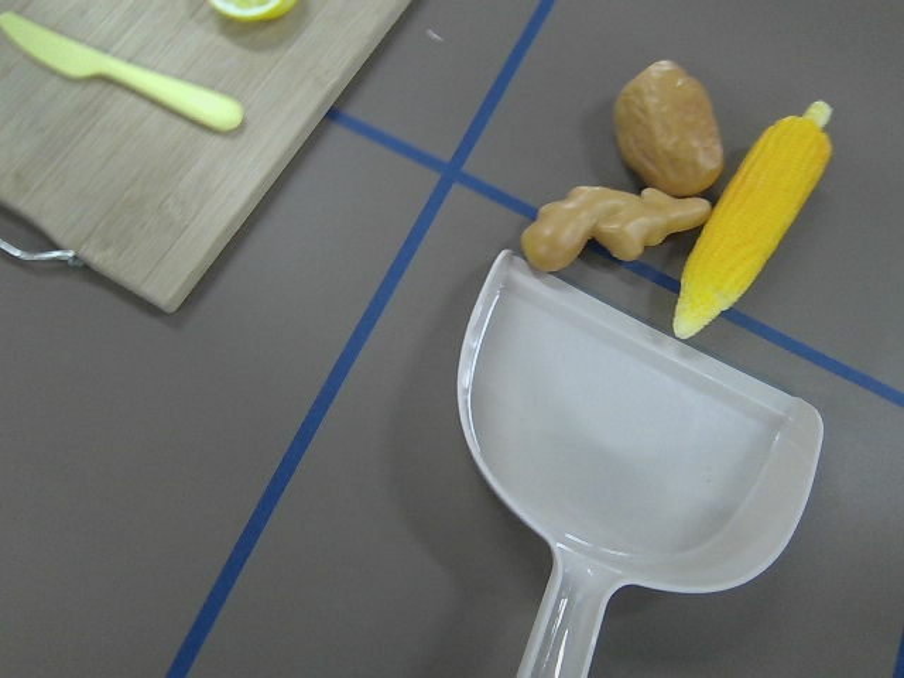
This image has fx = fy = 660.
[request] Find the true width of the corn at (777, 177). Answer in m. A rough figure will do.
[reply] 0.05 meters.
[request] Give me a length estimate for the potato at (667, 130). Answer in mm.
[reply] 89 millimeters.
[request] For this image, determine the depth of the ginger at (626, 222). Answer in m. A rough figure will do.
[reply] 0.43 meters.
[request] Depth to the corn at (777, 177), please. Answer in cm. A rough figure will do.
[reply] 43 centimeters.
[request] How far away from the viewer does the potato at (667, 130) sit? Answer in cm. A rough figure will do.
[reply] 43 centimeters.
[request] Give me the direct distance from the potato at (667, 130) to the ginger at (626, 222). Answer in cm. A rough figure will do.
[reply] 7 centimeters.
